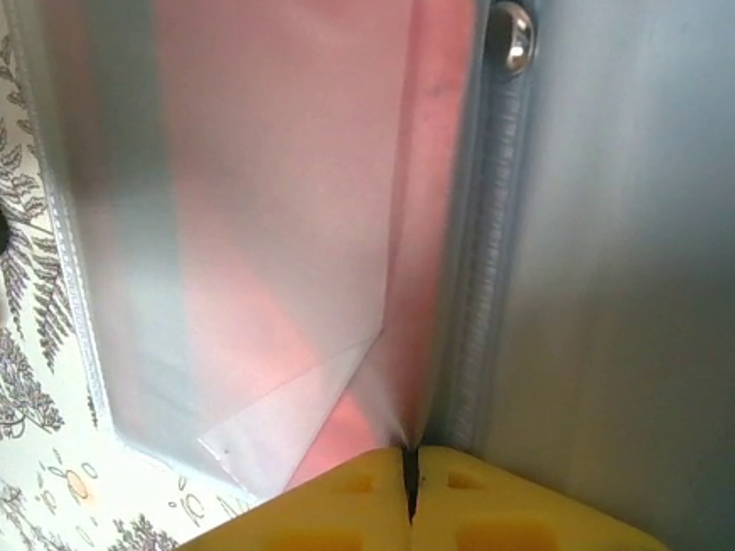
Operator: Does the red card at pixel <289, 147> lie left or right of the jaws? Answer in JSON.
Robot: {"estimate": "left"}
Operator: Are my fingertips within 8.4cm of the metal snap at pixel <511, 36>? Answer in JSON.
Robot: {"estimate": true}
